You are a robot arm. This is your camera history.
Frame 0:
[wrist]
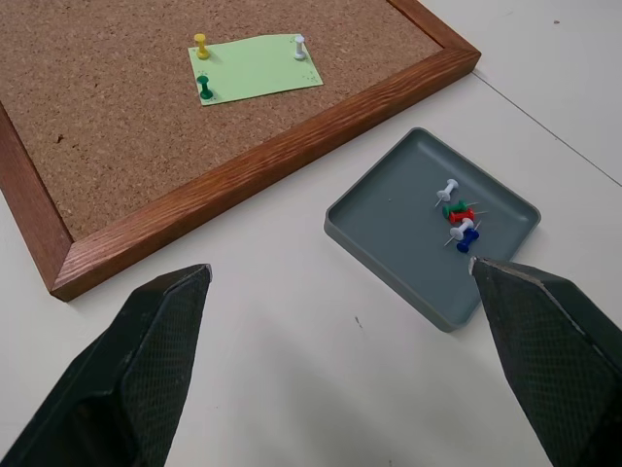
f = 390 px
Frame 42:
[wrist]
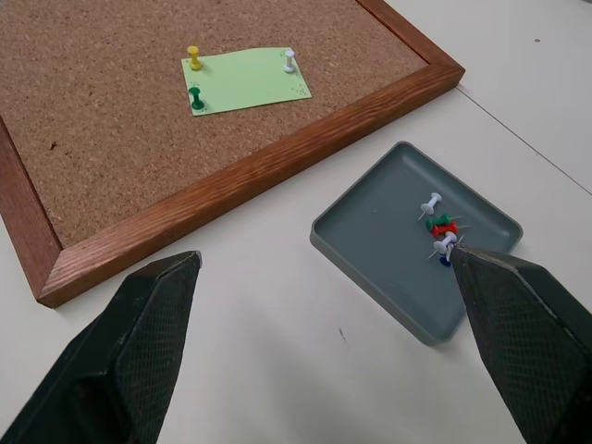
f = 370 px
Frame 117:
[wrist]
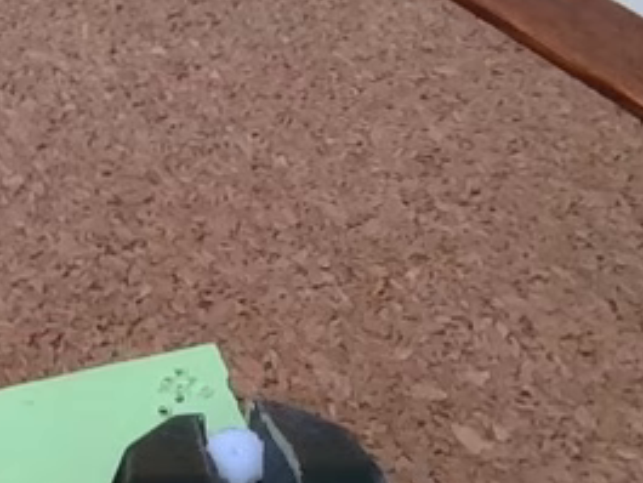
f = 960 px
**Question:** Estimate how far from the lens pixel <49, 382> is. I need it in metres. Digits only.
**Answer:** 0.109

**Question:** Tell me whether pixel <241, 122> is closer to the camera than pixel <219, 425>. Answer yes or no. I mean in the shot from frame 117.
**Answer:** No

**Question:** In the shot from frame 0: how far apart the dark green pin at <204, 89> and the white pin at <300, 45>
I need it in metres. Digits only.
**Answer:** 0.070

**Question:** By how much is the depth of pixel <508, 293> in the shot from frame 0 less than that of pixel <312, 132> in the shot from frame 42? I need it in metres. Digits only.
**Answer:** 0.136

